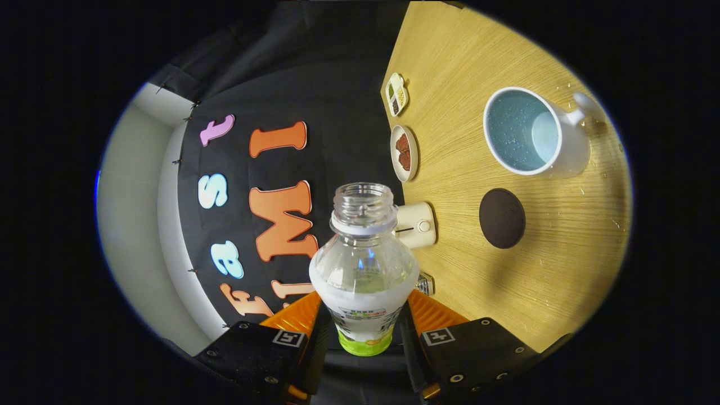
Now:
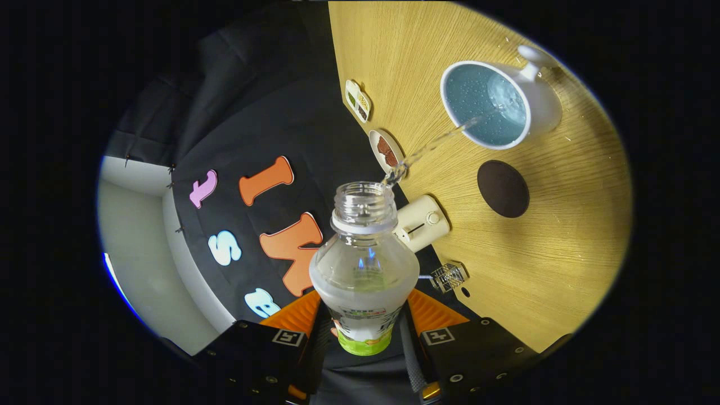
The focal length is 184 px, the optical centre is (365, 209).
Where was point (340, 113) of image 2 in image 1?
[372, 101]
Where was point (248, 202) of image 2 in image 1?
[253, 154]
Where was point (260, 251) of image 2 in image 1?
[246, 204]
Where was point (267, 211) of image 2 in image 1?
[267, 168]
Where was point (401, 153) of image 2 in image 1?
[417, 155]
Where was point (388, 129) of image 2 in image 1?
[415, 129]
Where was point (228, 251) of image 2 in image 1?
[215, 194]
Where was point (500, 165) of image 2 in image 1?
[508, 195]
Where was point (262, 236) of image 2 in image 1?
[253, 190]
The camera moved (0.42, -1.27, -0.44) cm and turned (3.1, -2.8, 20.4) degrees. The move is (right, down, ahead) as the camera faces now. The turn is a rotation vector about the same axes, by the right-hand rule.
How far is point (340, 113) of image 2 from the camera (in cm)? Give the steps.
Match in image 1: (372, 101)
Lens distortion: too large to triangulate
Estimated depth ≈ 73.1 cm
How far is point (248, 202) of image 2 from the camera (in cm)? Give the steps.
Match in image 1: (253, 154)
Lens distortion: too large to triangulate
Estimated depth ≈ 72.8 cm
